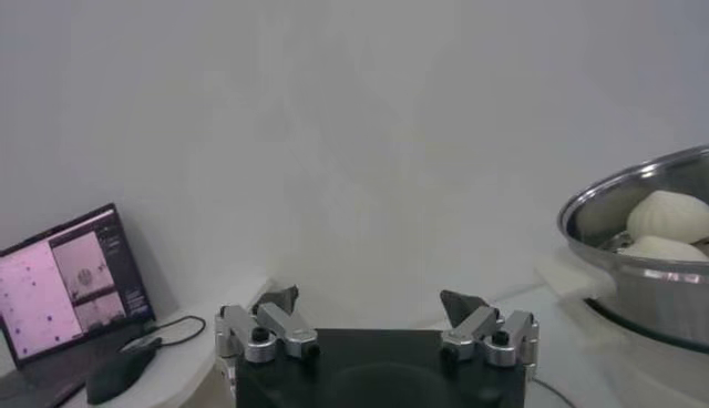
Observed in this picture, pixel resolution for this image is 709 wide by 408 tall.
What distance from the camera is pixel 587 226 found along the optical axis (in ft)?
1.458

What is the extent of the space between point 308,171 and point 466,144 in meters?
0.294

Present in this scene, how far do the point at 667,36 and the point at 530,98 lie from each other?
217mm

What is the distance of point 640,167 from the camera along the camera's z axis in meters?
0.450

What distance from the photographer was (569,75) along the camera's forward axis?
0.601m

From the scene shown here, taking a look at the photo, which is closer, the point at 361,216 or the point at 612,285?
the point at 612,285

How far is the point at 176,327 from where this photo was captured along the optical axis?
2.143ft

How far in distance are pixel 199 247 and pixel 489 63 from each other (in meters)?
0.651

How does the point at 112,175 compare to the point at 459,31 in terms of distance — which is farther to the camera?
the point at 112,175

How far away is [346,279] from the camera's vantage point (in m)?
0.725

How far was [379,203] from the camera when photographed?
68.8cm

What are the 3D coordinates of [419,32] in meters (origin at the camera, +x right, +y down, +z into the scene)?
(0.107, -0.294, 0.618)

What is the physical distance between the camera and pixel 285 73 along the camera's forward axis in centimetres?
66.1

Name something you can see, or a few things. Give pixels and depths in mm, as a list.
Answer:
- steamer (656,291): 279 mm
- laptop (67,283): 763 mm

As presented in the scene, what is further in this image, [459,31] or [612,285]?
[459,31]

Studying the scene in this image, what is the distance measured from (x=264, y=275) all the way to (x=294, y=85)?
37.6 cm

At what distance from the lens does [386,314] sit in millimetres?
729

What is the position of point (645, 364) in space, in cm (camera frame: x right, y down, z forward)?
(26.7, 14.6, 33.2)
